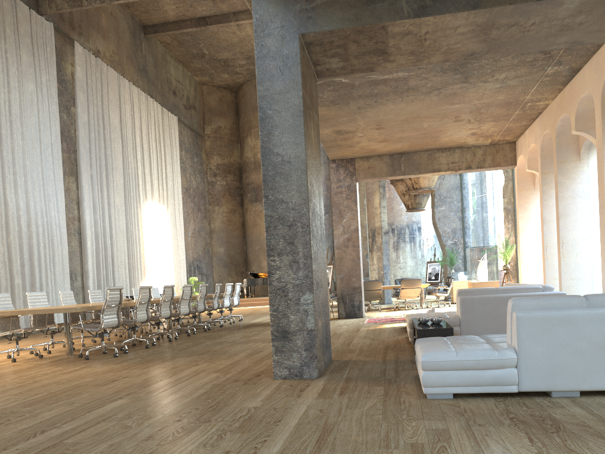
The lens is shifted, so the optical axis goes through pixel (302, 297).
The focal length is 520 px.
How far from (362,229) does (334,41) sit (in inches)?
568

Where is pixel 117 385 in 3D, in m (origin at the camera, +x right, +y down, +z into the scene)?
(-1.86, 0.88, 5.22)

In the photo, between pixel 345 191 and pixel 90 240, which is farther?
pixel 90 240

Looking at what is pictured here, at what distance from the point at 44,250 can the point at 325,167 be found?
16.6m

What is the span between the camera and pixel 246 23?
2105 centimetres

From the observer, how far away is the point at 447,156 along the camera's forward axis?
12.1 m

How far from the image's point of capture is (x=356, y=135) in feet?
34.6

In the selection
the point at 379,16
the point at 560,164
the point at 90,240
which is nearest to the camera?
the point at 379,16

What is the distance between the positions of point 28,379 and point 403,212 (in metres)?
21.7

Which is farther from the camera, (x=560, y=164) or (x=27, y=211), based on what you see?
(x=27, y=211)

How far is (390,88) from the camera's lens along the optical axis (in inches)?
317

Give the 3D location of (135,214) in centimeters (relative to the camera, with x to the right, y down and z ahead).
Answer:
(-612, -301, 1897)

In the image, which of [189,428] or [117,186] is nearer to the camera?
[189,428]

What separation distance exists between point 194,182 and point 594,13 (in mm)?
22296

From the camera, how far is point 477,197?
146 feet

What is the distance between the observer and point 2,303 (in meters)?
7.96

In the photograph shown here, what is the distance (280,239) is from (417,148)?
7937 mm

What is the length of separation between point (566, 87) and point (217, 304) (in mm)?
8265

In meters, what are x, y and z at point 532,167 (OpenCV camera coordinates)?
(4.84, -2.73, 10.92)

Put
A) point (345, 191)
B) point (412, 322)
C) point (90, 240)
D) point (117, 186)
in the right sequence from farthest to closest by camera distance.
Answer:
1. point (117, 186)
2. point (90, 240)
3. point (345, 191)
4. point (412, 322)

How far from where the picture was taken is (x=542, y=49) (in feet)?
18.2

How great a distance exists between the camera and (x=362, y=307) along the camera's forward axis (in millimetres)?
12547

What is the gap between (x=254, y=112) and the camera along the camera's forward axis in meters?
26.8
